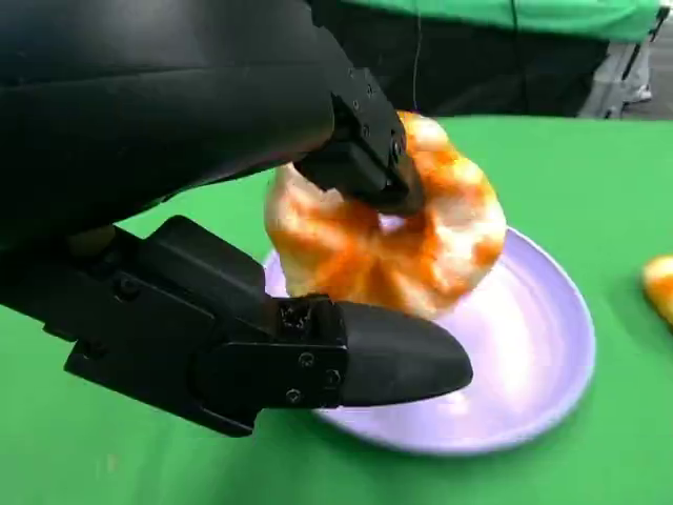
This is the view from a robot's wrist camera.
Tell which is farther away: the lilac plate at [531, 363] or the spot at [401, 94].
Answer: spot at [401, 94]
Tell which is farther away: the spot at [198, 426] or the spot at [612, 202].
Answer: spot at [612, 202]
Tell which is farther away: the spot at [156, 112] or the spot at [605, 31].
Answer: spot at [605, 31]
